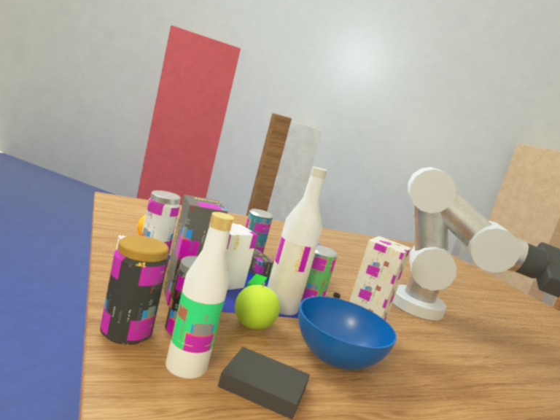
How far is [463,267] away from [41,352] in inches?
66.68

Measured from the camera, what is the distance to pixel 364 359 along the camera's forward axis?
67.5 cm

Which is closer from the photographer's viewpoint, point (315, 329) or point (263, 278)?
point (315, 329)

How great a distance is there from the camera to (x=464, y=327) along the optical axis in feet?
3.516

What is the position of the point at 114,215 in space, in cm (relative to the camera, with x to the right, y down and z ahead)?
(-46.4, 1.6, 119.4)

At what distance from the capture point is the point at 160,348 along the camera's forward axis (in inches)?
25.42

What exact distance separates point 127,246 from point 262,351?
0.931 ft

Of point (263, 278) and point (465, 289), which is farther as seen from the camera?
point (465, 289)

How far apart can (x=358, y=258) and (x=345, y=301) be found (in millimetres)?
618

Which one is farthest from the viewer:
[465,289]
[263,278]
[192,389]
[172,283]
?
[465,289]

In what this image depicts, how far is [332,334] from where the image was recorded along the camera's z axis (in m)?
0.811

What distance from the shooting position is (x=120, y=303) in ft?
1.999

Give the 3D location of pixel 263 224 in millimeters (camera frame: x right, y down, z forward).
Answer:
(-44, 40, 1134)

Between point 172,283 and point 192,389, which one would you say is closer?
point 192,389

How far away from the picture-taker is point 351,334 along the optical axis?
0.812 m

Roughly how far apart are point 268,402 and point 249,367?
61 mm

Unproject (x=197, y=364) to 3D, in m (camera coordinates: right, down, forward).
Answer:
(-0.115, 0.214, 0.593)

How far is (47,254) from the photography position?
248.2 centimetres

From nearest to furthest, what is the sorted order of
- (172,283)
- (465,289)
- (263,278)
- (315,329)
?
(315,329)
(172,283)
(263,278)
(465,289)

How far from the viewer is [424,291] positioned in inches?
41.74

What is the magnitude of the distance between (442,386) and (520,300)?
0.875 metres

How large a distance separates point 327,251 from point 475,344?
40.7 cm

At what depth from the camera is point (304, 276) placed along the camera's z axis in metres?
0.862
